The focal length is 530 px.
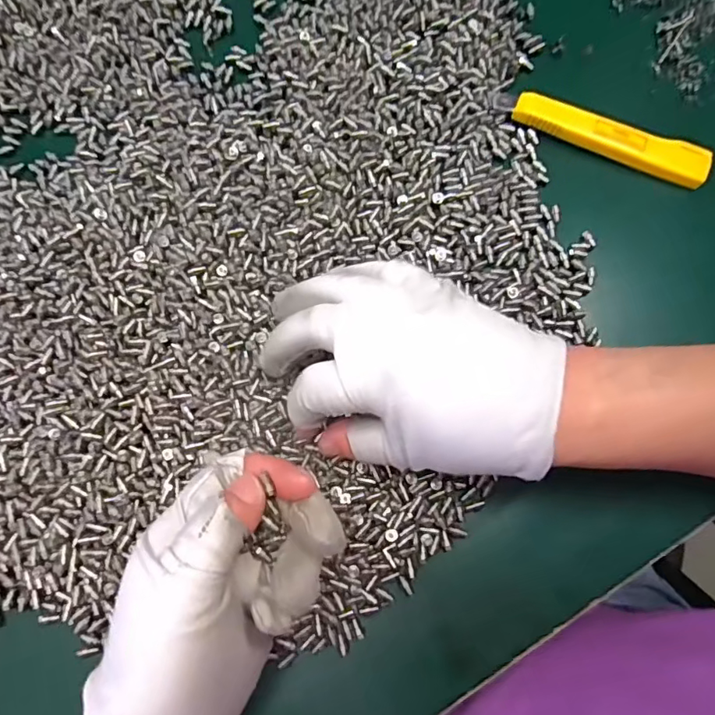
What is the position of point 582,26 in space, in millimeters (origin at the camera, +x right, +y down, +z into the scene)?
(139, -202, 353)

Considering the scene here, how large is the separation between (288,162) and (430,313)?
5.50 inches

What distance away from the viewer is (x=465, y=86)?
0.339m

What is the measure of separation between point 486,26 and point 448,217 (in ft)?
0.422

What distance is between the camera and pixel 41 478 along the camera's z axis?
26.0 centimetres

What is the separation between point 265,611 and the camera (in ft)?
0.631

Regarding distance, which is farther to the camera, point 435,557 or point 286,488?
point 435,557

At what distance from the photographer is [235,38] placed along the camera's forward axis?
0.350 meters

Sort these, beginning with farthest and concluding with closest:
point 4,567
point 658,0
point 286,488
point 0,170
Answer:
point 658,0 > point 0,170 > point 4,567 > point 286,488

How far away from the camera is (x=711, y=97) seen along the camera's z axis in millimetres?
343

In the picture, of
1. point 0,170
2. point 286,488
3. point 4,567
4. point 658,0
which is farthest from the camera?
point 658,0

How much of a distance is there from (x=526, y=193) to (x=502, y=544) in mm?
198

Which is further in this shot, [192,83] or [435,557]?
[192,83]

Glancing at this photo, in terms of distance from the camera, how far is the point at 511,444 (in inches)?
8.49

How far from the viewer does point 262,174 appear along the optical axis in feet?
1.026

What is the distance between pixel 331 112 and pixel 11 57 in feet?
0.650

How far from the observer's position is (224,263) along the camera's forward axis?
0.298 metres

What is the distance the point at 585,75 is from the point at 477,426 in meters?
0.257

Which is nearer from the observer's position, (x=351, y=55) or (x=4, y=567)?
(x=4, y=567)

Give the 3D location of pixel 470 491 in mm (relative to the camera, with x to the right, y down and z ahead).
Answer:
(58, 70, 268)

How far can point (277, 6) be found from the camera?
35.6 cm

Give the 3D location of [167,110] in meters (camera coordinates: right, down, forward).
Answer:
(-0.114, -0.146, 0.331)

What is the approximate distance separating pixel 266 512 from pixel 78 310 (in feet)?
0.526
